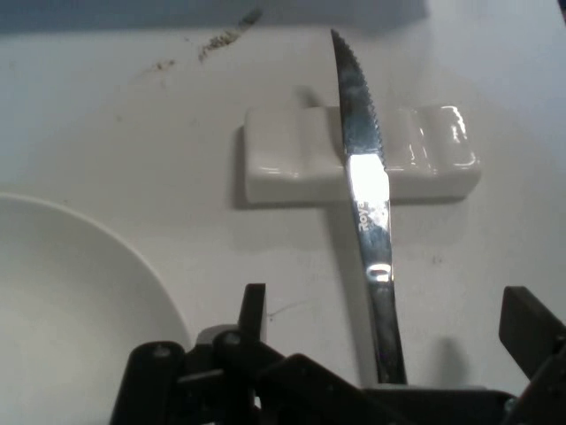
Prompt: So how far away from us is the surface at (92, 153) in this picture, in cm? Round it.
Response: 24 centimetres.

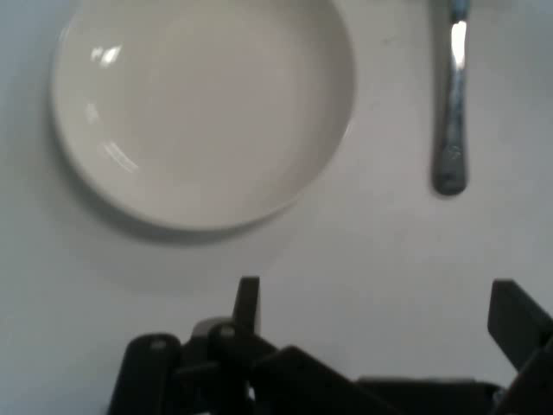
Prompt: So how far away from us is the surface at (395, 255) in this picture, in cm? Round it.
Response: 33 centimetres.

